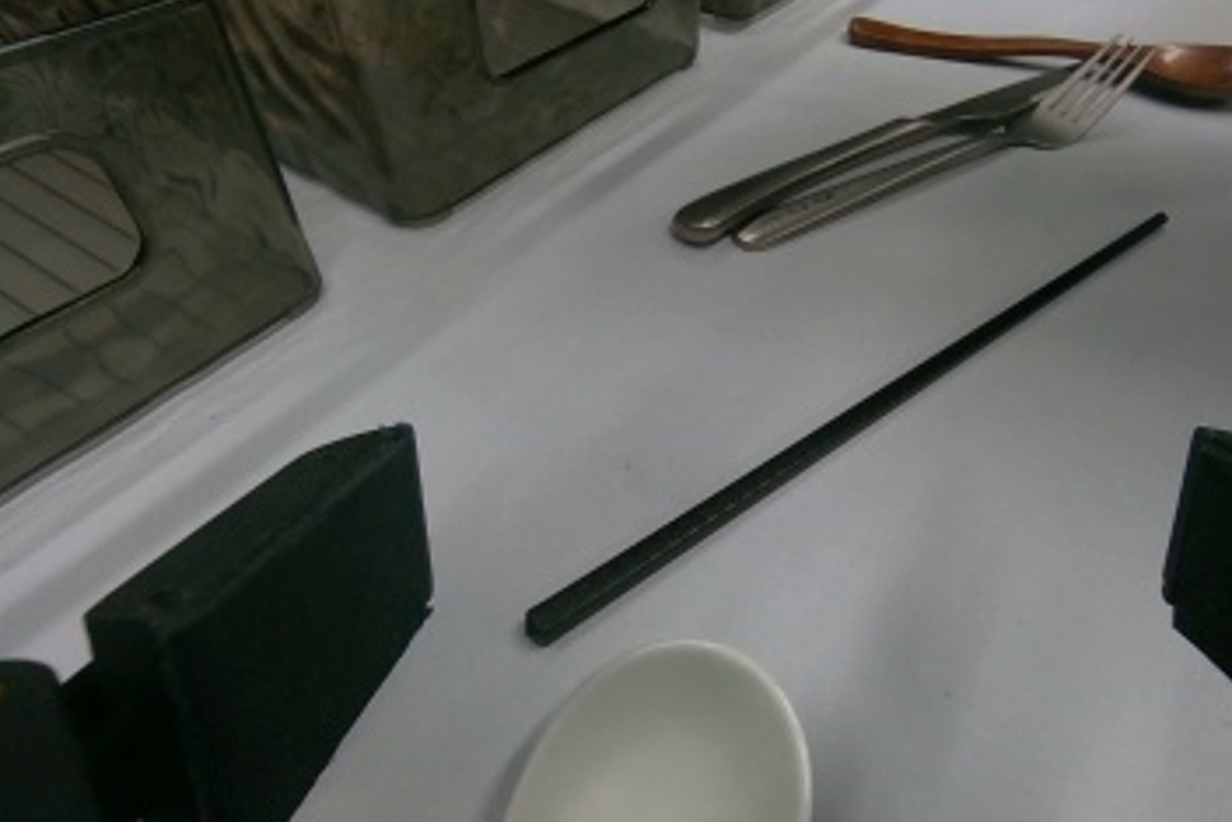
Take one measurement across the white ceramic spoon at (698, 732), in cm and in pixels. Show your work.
True span: about 4.1 cm
Edges: (544, 732), (799, 732)
Span in pixels = 799 - 544 = 255 px
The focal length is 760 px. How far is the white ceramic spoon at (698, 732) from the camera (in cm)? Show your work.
Distance = focal length * true span / span in pixels = 760 * 4.1 / 255 = 12.2 cm
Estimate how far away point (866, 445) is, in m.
0.18
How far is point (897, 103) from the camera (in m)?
0.29
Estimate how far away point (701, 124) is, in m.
0.27
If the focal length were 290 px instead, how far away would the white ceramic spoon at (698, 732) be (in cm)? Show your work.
Distance = focal length * true span / span in pixels = 290 * 4.1 / 255 = 4.7 cm
